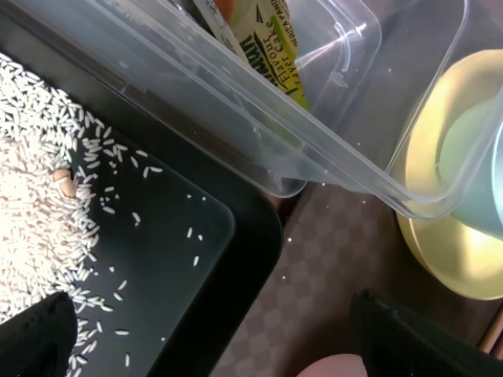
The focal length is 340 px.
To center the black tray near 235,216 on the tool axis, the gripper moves 1.5 cm right and 3.4 cm down.
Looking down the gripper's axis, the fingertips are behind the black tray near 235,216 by 10.8 cm.
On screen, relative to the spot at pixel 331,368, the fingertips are higher.
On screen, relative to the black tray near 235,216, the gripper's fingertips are lower.
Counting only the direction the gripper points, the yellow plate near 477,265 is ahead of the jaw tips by 14.4 cm.
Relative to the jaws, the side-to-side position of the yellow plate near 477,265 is 21.2 cm right.
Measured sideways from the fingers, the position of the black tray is 1.5 cm right.
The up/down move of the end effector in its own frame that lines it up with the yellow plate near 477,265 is 10.0 cm down.
